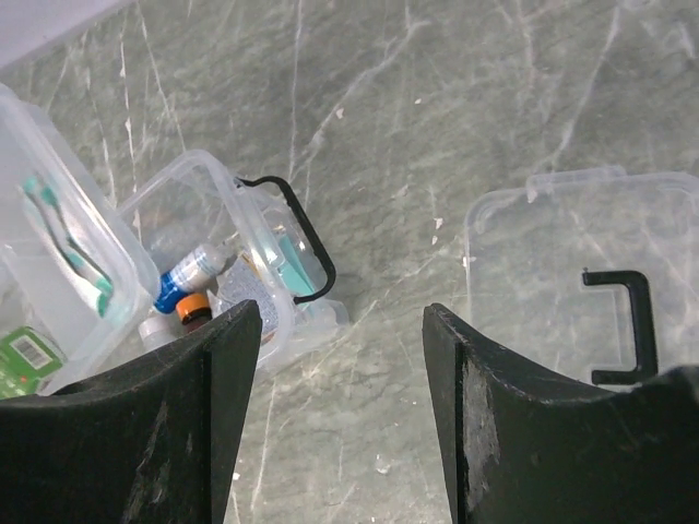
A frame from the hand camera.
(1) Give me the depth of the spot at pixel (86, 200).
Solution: About 20.6 cm
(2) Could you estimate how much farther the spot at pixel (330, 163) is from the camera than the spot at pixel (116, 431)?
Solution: About 34.9 cm
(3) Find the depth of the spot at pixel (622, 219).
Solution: About 32.3 cm
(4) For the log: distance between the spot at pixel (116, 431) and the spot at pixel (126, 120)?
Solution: About 54.4 cm
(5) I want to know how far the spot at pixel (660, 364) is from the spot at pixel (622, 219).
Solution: About 10.7 cm
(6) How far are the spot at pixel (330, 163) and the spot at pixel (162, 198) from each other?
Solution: About 15.7 cm
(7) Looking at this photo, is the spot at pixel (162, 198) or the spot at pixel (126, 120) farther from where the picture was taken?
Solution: The spot at pixel (126, 120)
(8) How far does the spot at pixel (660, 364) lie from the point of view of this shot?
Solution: About 30.2 cm
